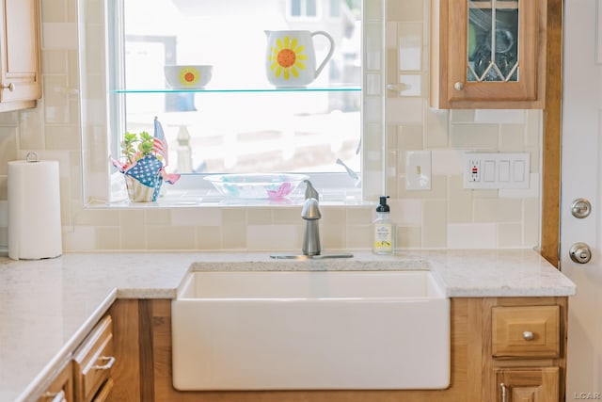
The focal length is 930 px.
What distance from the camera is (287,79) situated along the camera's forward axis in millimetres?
2918

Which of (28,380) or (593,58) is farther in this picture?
(593,58)

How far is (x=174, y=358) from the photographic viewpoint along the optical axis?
2.38m

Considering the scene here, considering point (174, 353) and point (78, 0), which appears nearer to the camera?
point (174, 353)

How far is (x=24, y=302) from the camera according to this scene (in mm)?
2195

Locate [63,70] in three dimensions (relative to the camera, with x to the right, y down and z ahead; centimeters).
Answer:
(-73, -40, 282)

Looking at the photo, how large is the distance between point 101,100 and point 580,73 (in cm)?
148

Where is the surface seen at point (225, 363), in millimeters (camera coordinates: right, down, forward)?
(-195, 419, 2383)

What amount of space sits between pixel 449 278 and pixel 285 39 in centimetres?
94

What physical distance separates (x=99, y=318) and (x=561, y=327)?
118 centimetres

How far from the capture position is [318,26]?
3.05 meters

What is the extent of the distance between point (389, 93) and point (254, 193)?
55cm

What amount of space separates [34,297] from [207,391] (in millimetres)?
501

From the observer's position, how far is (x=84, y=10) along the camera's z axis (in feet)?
9.36

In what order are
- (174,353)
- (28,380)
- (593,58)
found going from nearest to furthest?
(28,380), (174,353), (593,58)

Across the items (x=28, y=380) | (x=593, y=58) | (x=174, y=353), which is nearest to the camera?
(x=28, y=380)

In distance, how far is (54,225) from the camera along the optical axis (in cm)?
274

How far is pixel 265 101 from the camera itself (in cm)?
310

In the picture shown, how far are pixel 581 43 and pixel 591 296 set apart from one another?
775 millimetres

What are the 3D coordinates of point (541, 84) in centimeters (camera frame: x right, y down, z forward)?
(66, -32, 254)

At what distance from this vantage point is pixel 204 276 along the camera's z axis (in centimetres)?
272

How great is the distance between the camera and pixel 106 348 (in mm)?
2252

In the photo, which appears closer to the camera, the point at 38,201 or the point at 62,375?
the point at 62,375
